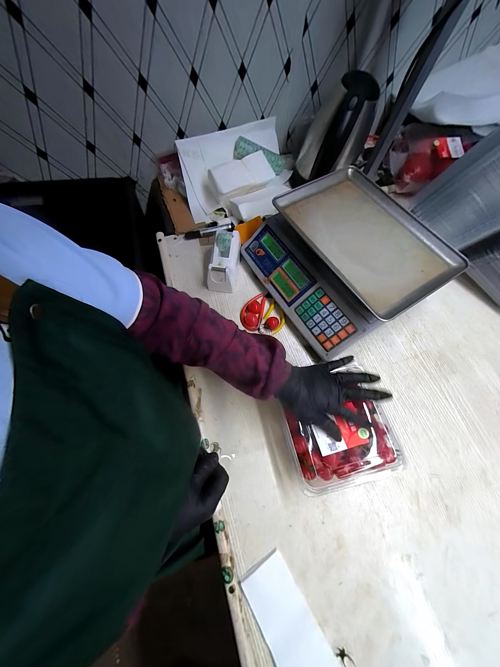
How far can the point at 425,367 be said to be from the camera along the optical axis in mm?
458

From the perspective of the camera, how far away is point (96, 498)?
17.6cm

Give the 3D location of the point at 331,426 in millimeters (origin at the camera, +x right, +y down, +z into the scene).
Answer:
(122, 140, 329)

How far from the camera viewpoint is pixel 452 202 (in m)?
0.46

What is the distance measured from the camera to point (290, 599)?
0.32 metres

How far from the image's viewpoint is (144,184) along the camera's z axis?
71.9 cm

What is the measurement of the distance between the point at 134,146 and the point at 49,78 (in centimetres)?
18.5

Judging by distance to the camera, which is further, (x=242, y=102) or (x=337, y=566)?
(x=242, y=102)

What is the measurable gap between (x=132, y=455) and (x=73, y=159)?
31.90 inches

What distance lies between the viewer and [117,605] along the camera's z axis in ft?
0.55

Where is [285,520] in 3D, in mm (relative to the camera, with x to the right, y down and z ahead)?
(58, 305, 356)

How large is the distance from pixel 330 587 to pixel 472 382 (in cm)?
45.9

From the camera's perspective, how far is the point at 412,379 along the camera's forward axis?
447 mm

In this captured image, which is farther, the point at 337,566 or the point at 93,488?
the point at 337,566

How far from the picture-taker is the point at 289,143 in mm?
689

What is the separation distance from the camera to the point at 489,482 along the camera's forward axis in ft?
1.25

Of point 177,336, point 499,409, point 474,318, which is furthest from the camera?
point 474,318

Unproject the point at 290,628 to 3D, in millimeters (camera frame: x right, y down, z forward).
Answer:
(57, 416, 309)

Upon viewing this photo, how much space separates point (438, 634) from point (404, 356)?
1.355 ft

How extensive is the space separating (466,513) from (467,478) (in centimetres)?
5.4

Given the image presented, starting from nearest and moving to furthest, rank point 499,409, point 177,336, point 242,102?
point 177,336, point 499,409, point 242,102

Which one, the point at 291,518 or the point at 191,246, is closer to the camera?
the point at 291,518

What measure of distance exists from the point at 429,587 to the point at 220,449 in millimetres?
374
